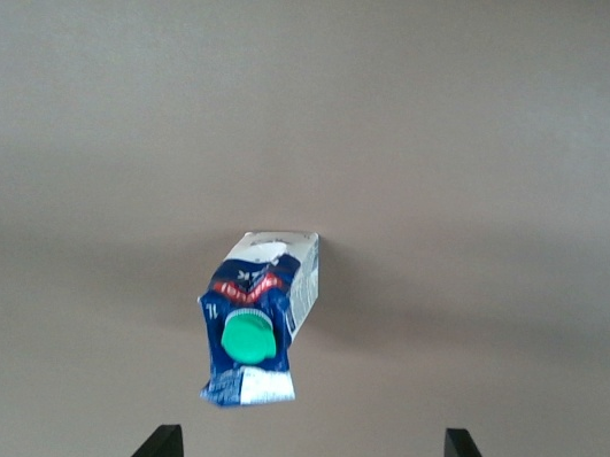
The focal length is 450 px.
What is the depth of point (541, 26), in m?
0.389
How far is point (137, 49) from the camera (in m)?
0.403
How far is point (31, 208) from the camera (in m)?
0.451
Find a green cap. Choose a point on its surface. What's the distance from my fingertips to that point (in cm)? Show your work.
Where the fingertips would meet: pixel (318, 439), depth ≈ 16.4 cm
Green cap: pixel (248, 341), depth ≈ 27.6 cm
Ahead = object depth − fingertip depth = 27.6 − 16.4 = 11.2 cm
Right of the fingertips ≈ -5.0 cm
Down from the fingertips ≈ -2.0 cm
Distance = √(ahead² + right² + down²) = √(11.2² + (-5.0)² + (-2.0)²) = 12.4 cm
